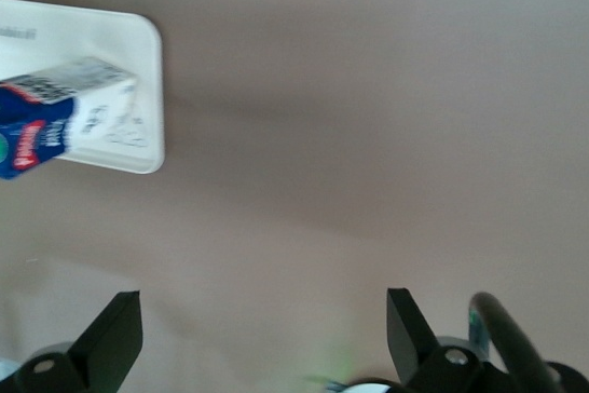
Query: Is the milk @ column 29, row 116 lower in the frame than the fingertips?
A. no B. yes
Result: A
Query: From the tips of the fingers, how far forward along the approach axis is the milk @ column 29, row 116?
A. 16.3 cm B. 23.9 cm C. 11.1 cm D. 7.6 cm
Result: B
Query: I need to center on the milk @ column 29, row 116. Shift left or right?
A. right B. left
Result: B
